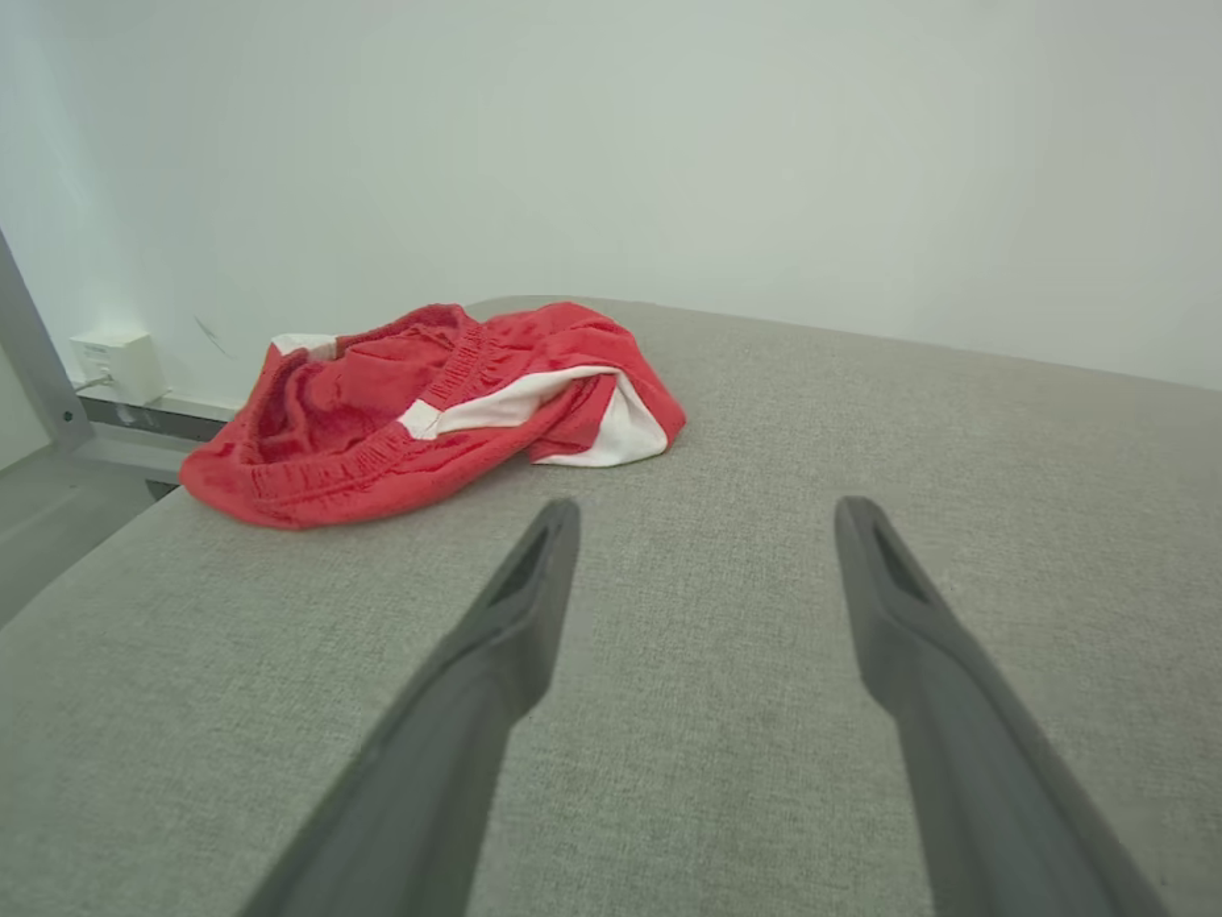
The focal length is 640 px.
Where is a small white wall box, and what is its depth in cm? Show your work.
Location: (120, 361)
Edge pixels: (108, 330), (133, 405)
Size in pixels = √((133 − 108)² + (405 − 330)²) = 79 px
True size ≈ 10.1 cm
Distance = focal length × true size ÷ size in pixels = 640 × 10.1 ÷ 79 = 81.8 cm
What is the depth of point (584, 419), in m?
0.295
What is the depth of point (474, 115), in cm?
62.5
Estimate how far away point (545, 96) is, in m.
0.608
